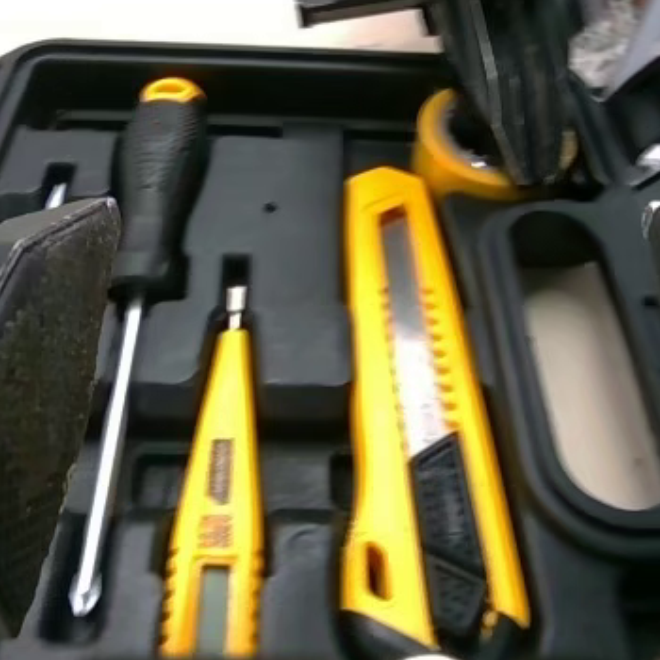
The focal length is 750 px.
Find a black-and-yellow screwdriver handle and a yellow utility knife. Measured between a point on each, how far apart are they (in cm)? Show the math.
Black-and-yellow screwdriver handle: at (219, 519), depth ≈ 15.5 cm
Yellow utility knife: at (432, 577), depth ≈ 14.8 cm
Difference in the image plane ≈ 4.5 cm
Depth difference = 15.5 - 14.8 = 0.7 cm
Straight-line distance = √(difference in the image plane² + depth difference²) = √(4.5² + 0.7²) = 4.6 cm
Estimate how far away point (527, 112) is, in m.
0.21
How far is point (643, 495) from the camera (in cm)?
18.9
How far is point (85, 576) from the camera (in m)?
0.15
